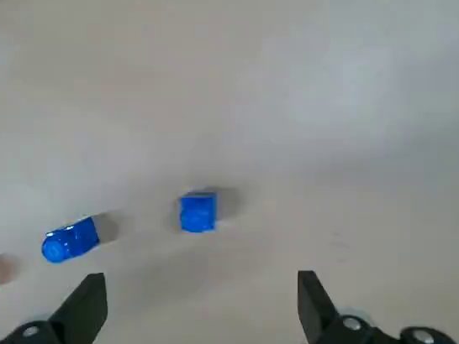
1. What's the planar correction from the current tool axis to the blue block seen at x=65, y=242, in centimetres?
You'd move 14.5cm left and 4.5cm down.
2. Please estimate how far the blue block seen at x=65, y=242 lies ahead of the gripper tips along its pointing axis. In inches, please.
Approximately 6.1in.
